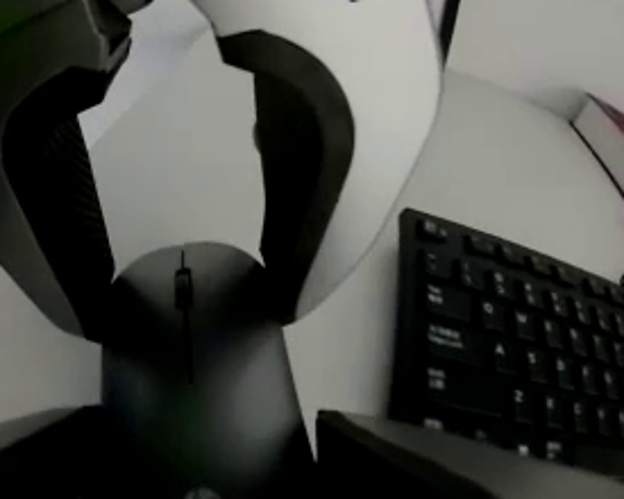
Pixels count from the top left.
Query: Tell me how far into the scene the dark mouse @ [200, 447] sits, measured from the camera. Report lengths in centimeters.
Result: 6.6 cm
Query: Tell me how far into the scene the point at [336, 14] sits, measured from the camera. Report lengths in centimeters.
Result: 6.6 cm
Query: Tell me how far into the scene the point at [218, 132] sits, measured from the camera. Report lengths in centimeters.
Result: 23.5 cm
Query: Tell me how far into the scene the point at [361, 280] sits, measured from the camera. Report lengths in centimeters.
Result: 17.9 cm
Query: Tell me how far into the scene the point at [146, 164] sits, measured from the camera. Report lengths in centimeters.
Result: 19.6 cm
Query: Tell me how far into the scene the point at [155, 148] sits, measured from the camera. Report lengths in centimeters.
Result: 20.9 cm
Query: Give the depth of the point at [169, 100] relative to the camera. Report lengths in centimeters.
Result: 25.3 cm
